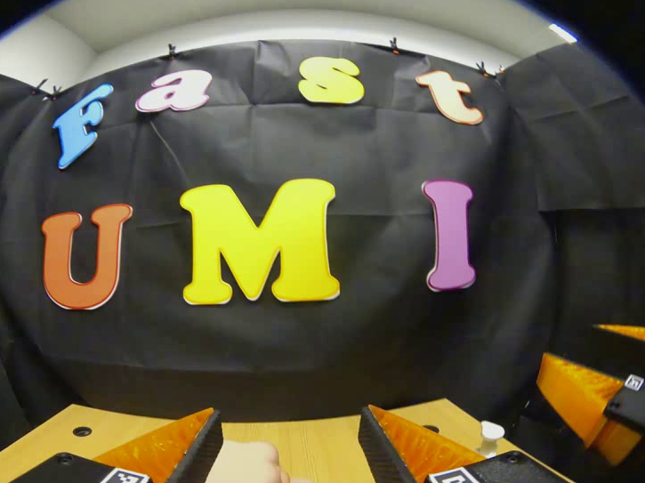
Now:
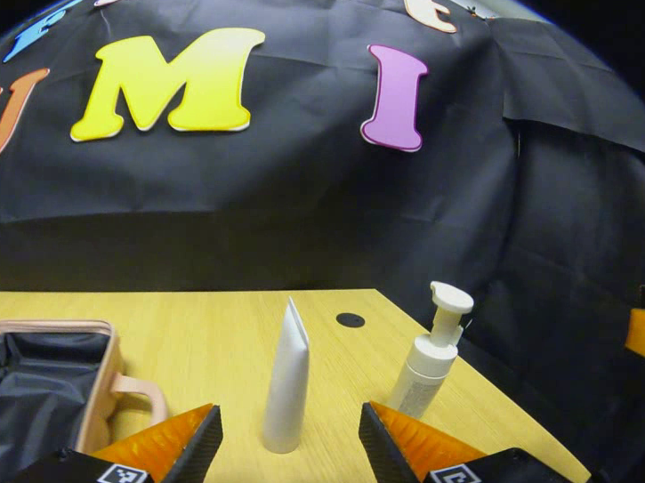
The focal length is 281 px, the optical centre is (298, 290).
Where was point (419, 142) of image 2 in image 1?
[473, 275]
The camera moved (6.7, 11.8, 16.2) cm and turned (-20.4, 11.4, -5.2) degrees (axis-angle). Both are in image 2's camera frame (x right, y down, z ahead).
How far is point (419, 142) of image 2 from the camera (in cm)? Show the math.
Match in image 1: (473, 275)
Lens distortion: too large to triangulate
Depth by eye ≈ 47.9 cm
